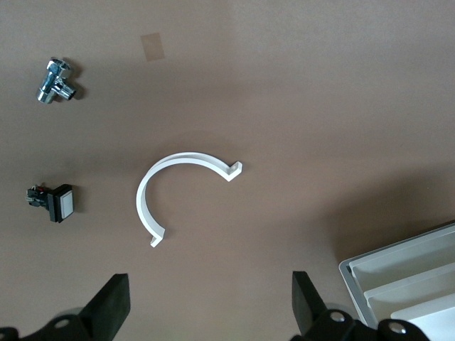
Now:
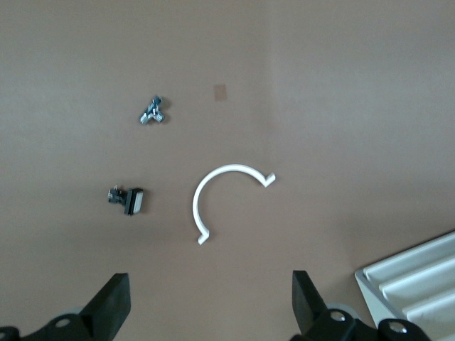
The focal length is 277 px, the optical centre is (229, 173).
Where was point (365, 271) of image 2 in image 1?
[350, 264]
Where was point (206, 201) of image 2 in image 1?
[155, 196]
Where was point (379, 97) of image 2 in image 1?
[400, 45]
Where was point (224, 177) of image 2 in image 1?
[174, 168]
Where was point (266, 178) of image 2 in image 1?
[229, 170]
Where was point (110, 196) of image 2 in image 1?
[29, 199]
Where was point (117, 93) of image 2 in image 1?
out of view
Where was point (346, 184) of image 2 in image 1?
[337, 170]
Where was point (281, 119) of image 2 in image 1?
[249, 86]
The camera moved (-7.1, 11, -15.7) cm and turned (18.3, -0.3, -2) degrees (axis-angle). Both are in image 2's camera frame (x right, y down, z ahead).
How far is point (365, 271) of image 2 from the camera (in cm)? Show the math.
In image 1: (350, 264)
Lens distortion: small
With the camera's turn undone = (350, 264) rotated by (-18.3, 0.3, 2) degrees = (369, 384)
Shift in y = 384 − 271 = 113 px
Pixels from centre = 384 − 173 = 211 px
Depth = (focal length × move down − pixels from centre × move ahead) ÷ shift = (277 × 11 − 211 × (-15.7)) ÷ 113 = (3047 − (-3312.7)) ÷ 113 = 6359.7 ÷ 113 = 56.3 cm
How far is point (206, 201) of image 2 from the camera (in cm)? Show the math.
In image 1: (155, 196)
Lens distortion: small
With the camera's turn undone = (155, 196) rotated by (-18.3, 0.3, 2) degrees = (148, 288)
Shift in y = 288 − 201 = 87 px
Pixels from centre = 288 − 173 = 115 px
Depth = (focal length × move down − pixels from centre × move ahead) ÷ shift = (277 × 11 − 115 × (-15.7)) ÷ 87 = (3047 − (-1805.5)) ÷ 87 = 4852.5 ÷ 87 = 55.8 cm
